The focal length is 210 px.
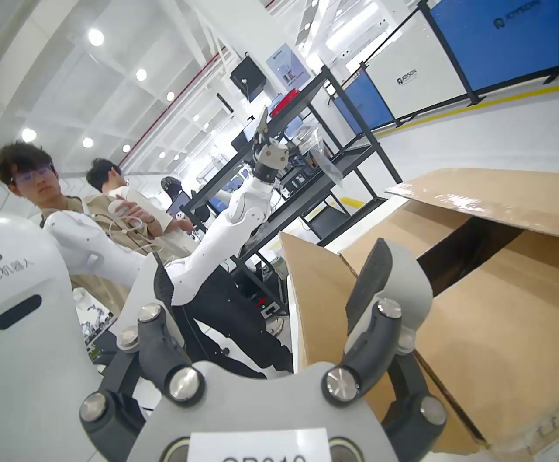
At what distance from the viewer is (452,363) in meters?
0.15

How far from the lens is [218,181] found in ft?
2.91

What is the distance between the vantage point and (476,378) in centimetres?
13.2

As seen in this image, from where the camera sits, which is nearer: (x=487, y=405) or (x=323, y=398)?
(x=323, y=398)

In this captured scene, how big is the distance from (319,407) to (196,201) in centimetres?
92.5

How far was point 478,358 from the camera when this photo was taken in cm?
13.8

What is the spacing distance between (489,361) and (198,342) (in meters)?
0.97

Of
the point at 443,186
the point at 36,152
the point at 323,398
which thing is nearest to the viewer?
the point at 323,398

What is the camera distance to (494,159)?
1.33 meters

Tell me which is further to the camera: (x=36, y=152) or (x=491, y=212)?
(x=36, y=152)

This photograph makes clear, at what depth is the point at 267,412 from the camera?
0.06 m

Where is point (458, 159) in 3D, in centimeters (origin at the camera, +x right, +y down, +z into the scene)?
(155.3, -59.7, 162.3)

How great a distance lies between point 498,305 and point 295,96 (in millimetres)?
867

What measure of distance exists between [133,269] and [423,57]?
3.41 meters

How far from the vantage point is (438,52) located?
201.3cm

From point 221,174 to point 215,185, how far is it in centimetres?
5.8

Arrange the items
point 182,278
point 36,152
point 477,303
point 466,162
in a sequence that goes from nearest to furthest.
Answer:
point 477,303 < point 182,278 < point 36,152 < point 466,162

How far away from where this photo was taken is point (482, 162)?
139.2 centimetres

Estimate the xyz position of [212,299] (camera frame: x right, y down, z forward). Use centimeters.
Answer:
(-27.7, 32.7, 103.7)

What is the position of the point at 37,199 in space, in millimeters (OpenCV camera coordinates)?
(-1143, -167, 999)

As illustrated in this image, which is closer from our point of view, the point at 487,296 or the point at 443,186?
the point at 487,296

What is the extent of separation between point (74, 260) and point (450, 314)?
70.7 cm

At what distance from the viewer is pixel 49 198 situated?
101.6cm
